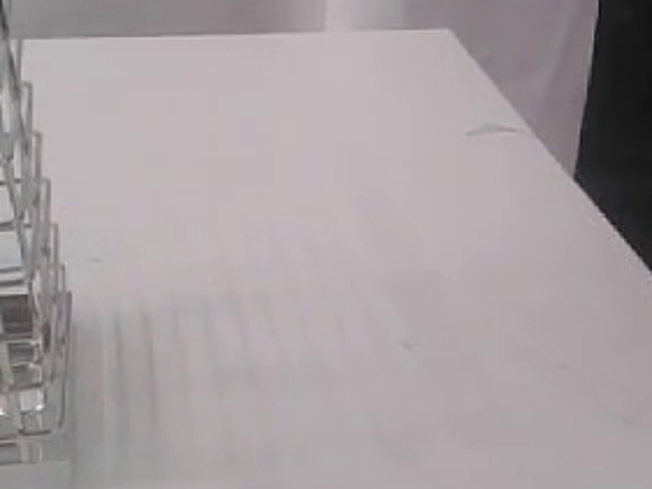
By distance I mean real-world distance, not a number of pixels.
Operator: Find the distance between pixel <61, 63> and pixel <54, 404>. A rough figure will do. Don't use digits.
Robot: thirty-four centimetres
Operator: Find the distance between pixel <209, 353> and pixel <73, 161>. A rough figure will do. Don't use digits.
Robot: eighteen centimetres
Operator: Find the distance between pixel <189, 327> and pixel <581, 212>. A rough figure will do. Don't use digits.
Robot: twenty centimetres
